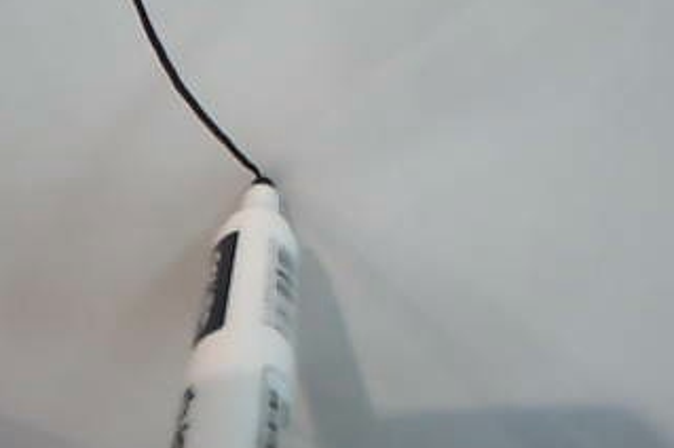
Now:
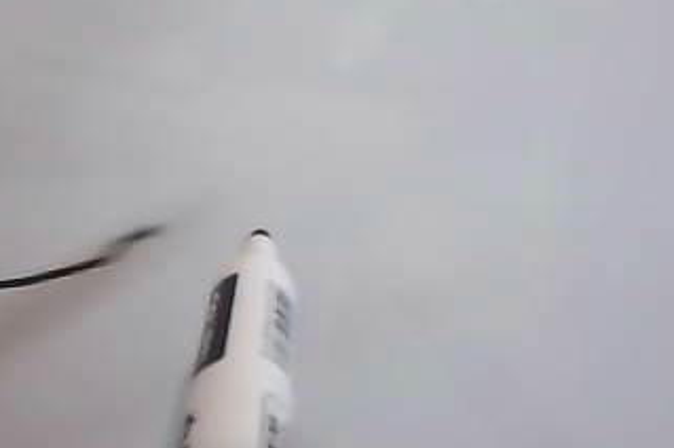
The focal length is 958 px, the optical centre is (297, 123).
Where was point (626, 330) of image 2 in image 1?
out of view
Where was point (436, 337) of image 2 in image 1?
out of view
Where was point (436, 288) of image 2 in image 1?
out of view
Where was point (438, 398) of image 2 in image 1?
out of view
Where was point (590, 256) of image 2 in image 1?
out of view
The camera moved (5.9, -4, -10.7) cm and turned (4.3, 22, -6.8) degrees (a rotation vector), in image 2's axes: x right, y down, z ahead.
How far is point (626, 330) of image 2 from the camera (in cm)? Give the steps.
Match in image 1: out of view, so can't triangulate
Estimated depth ≈ 22.6 cm
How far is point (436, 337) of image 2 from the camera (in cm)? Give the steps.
Match in image 1: out of view, so can't triangulate
Estimated depth ≈ 23.6 cm
